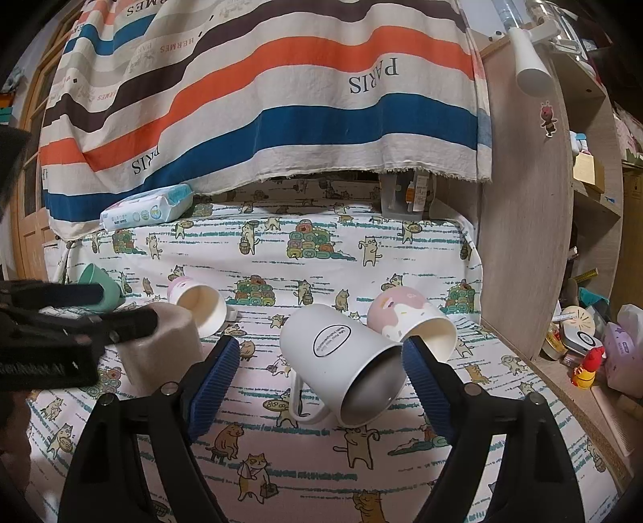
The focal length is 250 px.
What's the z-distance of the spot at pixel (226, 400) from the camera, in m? Estimated at 0.211 m.
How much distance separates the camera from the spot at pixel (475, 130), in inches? I'd estimate 11.7 in.
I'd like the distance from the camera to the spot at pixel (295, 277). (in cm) I'd estimate 41.7 cm.
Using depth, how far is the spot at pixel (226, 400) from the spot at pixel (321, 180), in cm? roughly 47.0 cm
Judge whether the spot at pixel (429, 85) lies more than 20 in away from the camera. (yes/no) No.
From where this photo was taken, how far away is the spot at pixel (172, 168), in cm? I'd estimate 43.2 cm.
